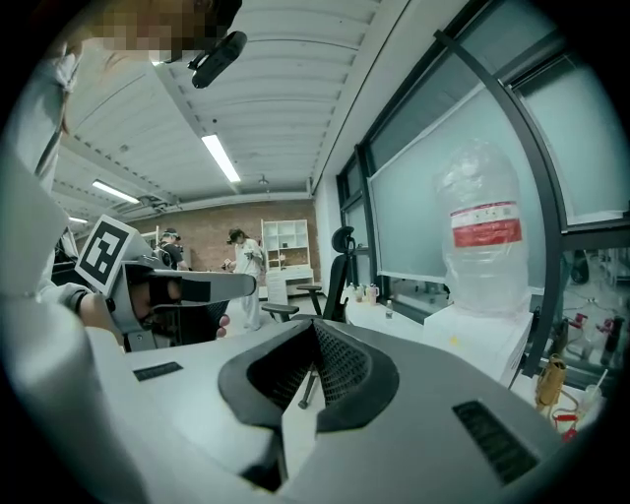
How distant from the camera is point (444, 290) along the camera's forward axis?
1012 millimetres

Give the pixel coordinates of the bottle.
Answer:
(482,237)

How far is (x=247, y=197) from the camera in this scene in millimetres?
3280

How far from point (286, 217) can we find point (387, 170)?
2.578 m

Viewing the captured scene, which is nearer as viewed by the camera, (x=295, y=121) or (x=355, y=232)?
(x=295, y=121)

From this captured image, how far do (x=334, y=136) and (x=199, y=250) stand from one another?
385.8 centimetres

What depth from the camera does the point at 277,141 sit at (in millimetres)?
1977

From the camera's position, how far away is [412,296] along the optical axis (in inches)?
54.95

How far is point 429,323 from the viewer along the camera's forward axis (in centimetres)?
38.5

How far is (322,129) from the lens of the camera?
1.830m

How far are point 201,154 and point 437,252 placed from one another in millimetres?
3286

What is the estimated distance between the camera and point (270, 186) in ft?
11.080

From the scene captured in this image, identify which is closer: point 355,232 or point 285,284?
point 355,232

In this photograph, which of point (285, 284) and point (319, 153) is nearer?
point (319, 153)

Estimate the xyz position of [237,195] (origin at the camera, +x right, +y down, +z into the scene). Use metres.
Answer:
(-1.867, -1.320, 3.260)

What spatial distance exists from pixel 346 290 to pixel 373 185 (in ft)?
5.675

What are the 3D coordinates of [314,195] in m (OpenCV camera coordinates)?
(-0.008, -1.349, 3.559)

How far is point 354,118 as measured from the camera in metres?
1.366
